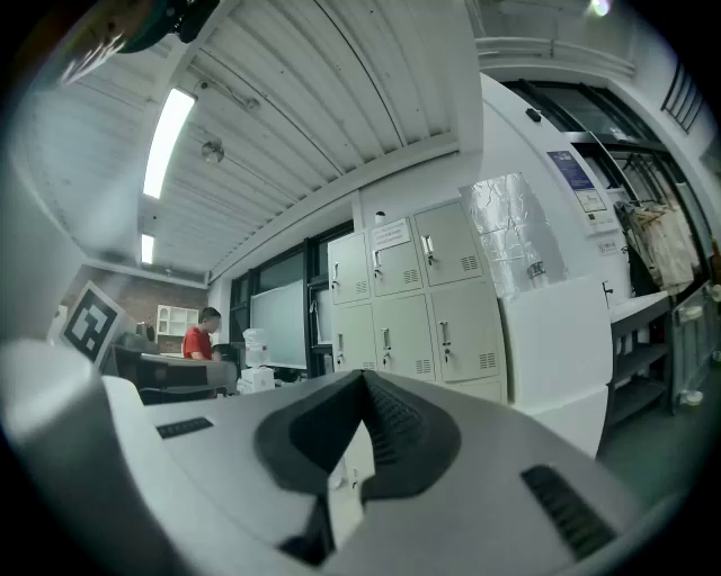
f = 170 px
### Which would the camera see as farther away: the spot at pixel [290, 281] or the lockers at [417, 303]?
The spot at pixel [290, 281].

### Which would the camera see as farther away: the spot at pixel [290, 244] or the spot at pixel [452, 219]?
The spot at pixel [290, 244].

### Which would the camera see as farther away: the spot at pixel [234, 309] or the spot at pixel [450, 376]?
The spot at pixel [234, 309].

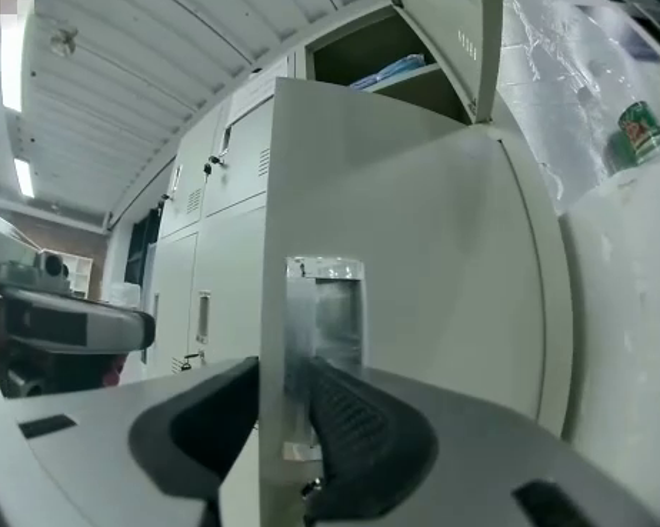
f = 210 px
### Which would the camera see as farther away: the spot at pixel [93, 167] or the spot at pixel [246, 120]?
The spot at pixel [93, 167].

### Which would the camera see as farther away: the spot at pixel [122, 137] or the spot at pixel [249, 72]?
The spot at pixel [122, 137].

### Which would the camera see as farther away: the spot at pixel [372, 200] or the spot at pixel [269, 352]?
The spot at pixel [372, 200].

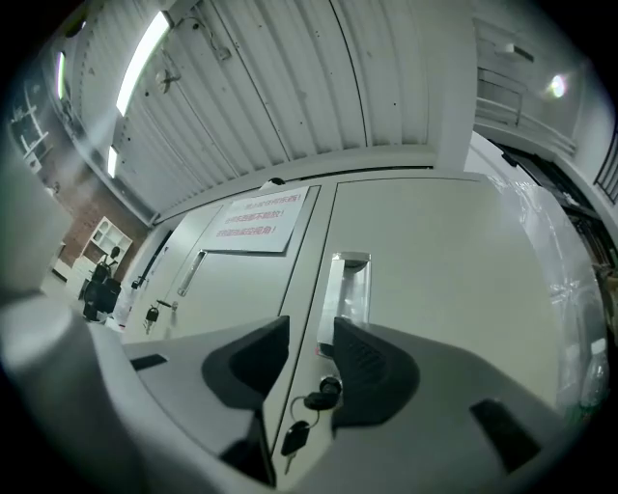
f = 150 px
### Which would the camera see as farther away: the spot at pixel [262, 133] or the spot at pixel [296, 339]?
The spot at pixel [262, 133].

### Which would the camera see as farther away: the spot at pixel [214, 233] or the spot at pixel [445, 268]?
The spot at pixel [214, 233].

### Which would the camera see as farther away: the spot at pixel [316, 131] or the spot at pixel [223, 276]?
The spot at pixel [316, 131].

